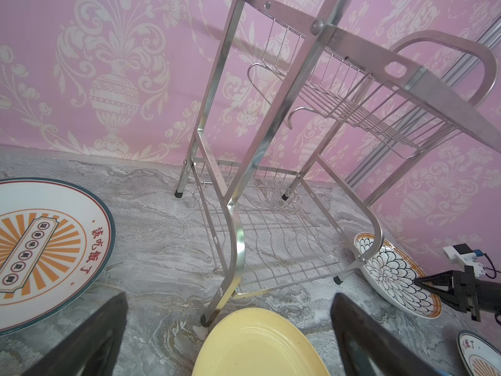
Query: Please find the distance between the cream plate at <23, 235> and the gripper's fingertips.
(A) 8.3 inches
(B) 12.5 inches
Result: B
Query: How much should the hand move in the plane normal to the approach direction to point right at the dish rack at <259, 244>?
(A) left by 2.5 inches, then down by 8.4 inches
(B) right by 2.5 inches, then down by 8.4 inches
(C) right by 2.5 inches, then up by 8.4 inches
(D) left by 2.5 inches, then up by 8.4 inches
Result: B
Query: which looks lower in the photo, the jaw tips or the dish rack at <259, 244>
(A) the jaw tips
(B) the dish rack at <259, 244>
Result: A
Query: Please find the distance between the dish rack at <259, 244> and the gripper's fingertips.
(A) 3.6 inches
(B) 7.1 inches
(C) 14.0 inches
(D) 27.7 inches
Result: C
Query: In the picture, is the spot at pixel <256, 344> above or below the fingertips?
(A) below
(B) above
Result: A
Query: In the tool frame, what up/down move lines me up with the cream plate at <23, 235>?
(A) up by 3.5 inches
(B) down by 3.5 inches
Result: B
